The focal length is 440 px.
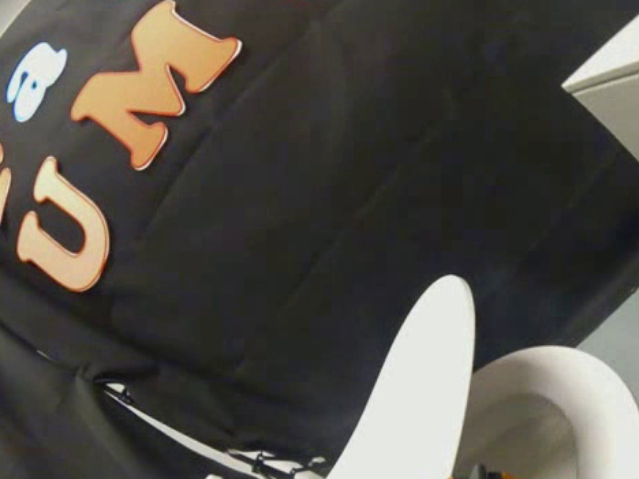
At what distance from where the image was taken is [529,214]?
1010mm

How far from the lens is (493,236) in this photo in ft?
3.39

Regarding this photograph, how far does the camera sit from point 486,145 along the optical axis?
0.98 metres

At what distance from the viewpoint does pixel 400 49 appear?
942 mm

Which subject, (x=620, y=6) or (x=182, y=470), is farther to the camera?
(x=182, y=470)

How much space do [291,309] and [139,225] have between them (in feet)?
1.59

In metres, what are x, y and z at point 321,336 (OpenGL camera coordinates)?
(-0.002, -0.289, -1.147)

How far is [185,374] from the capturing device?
125.4cm

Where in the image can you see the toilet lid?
[408,421]

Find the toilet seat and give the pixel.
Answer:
(606, 434)

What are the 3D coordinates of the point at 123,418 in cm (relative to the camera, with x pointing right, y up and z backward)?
(-75.6, -65.0, -131.8)

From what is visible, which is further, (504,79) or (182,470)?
(182,470)

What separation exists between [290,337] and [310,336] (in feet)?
0.18

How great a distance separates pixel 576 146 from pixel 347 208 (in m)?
0.60

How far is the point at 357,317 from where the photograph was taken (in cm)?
112.3

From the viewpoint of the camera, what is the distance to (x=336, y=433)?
4.196 ft

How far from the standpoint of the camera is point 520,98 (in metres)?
0.94

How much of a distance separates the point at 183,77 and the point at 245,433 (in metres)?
1.20
